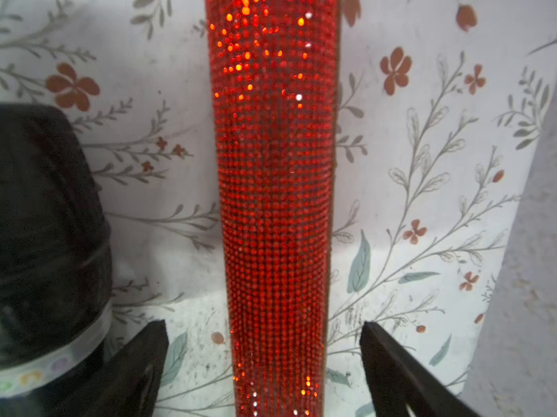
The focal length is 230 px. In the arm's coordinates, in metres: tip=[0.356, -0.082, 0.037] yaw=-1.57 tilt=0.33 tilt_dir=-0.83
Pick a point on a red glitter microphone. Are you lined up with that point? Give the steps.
Red glitter microphone: at (274, 39)
Where the gripper would land: (264, 337)
Offset right in the image: about 0.001 m
Offset up in the image: about 0.100 m
Image right, in the arm's axes = (cos(yaw), sin(yaw)) = (cos(-1.57), sin(-1.57)) = (0.001, -1.000)
Image up, in the arm's axes = (-sin(yaw), cos(yaw)) = (1.000, 0.001)
Move = offset right * image right + offset up * image up = 0.001 * (0.001, -1.000) + 0.100 * (1.000, 0.001) = (0.100, -0.001) m
Goal = tip + move = (0.356, -0.082) + (0.100, -0.001) = (0.456, -0.083) m
Distance to move = sqrt(0.100^2 + (-0.001)^2) = 0.100 m
Lined up (within 0.02 m)? 0.100 >= 0.02, so no
